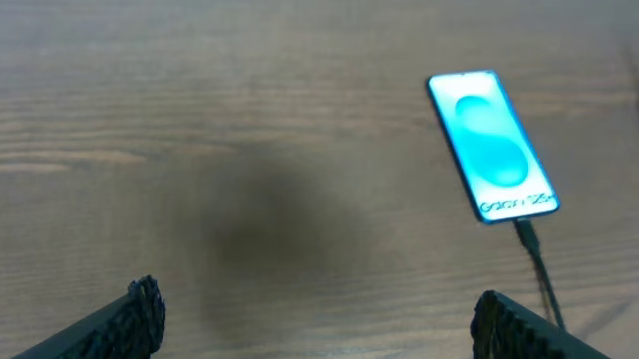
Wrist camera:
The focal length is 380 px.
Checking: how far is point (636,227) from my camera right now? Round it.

33 centimetres from the camera.

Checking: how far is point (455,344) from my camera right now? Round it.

27 centimetres from the camera.

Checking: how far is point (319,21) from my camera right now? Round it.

41 centimetres from the camera.

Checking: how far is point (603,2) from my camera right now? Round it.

48 centimetres from the camera.

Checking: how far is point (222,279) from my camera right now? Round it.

28 centimetres from the camera.

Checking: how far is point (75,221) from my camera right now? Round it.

29 centimetres from the camera.

